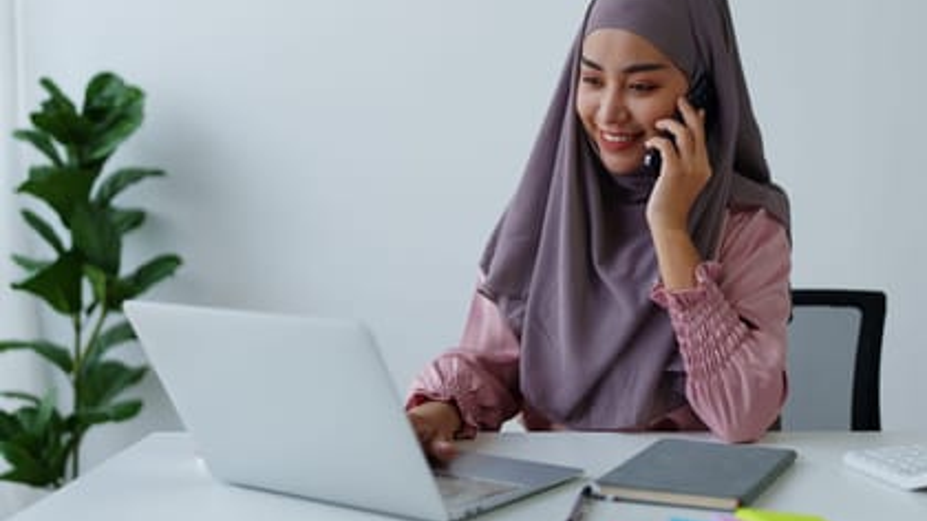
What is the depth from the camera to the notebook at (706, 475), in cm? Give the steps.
Edge pixels: (592, 485), (795, 452)
Actual span parallel to the image plane ≈ 20.9 cm
Span in the image = √((795 − 592)² + (485 − 452)²) = 206 px
Focal length ≈ 1230 px
Depth = focal length × actual span ÷ span in the image = 1230 × 20.9 ÷ 206 = 124.8 cm
